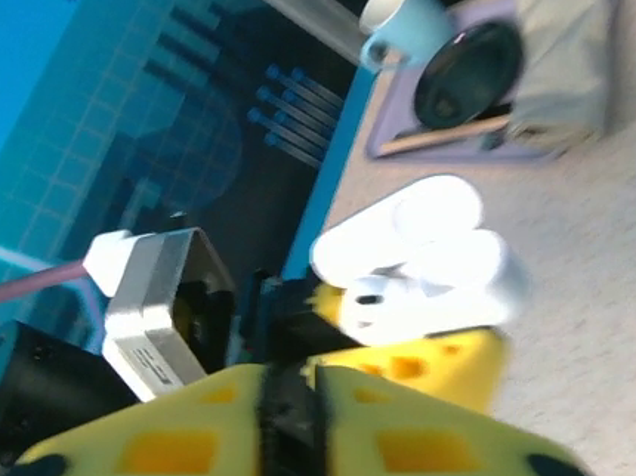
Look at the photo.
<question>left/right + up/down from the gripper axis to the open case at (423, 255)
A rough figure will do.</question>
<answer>It's 4 centimeters right and 3 centimeters down in the gripper's frame.</answer>
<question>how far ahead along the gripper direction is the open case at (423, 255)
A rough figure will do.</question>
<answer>Roughly 9 centimeters.</answer>
